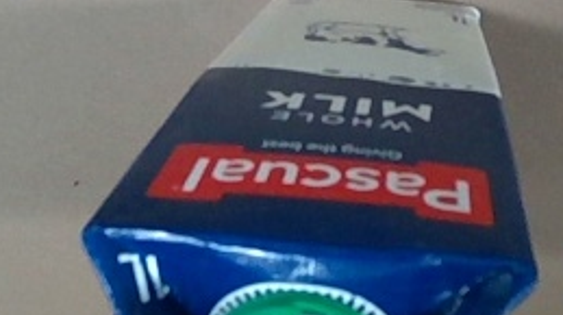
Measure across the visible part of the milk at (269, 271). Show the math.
Actual size ~ 6.2 cm
Opposite edges: (98, 271), (535, 271)
Size in pixels = 535 - 98 = 437 px
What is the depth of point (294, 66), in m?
0.194
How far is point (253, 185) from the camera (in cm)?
13.2
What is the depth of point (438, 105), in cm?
17.6
